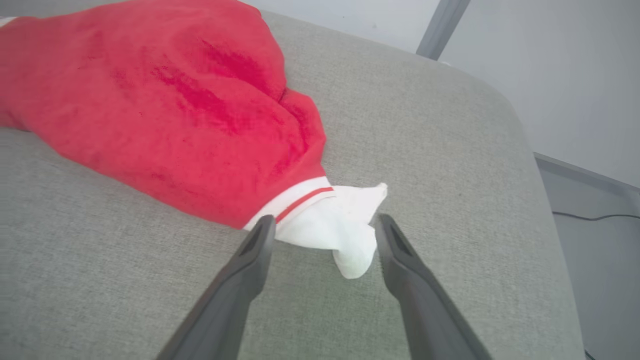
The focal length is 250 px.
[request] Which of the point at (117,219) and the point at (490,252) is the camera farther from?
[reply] Farther: the point at (490,252)
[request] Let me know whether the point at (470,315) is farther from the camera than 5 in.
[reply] Yes
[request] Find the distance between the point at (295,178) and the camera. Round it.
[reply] It's about 7 in away.
